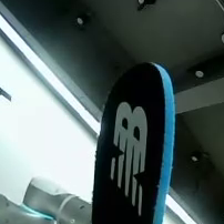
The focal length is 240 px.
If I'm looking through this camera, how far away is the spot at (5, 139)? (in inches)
112.6 in from the camera.

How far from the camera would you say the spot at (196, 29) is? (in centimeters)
I'd say 225.6 cm.

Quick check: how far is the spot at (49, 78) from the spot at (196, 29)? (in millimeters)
Approximately 1915 mm.

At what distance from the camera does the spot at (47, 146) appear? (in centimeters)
Its depth is about 309.1 cm.

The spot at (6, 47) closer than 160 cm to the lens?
No

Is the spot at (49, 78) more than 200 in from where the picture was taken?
No

